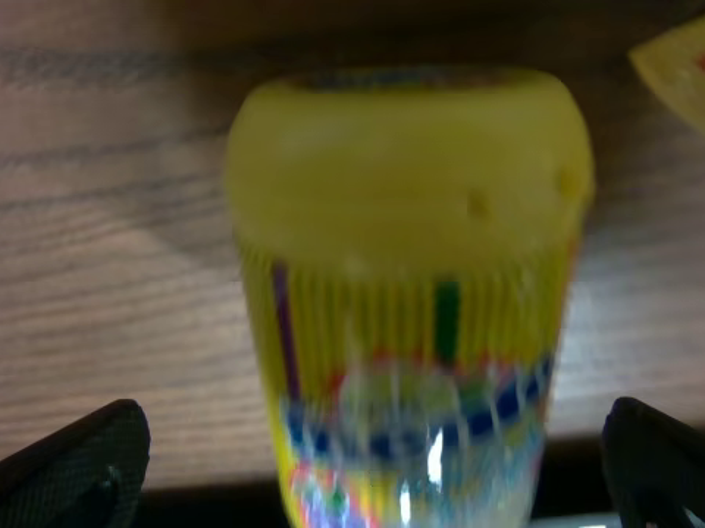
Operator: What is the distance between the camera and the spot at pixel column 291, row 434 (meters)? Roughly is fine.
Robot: 0.08 m
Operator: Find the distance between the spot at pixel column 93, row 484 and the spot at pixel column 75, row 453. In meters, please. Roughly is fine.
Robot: 0.01 m
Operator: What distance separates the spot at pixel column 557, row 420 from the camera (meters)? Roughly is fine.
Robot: 0.14 m
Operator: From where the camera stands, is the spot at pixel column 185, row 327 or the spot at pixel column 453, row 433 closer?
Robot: the spot at pixel column 453, row 433
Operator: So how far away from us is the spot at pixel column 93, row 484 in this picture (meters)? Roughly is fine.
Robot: 0.08 m
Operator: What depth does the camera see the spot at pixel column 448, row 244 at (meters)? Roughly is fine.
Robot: 0.06 m
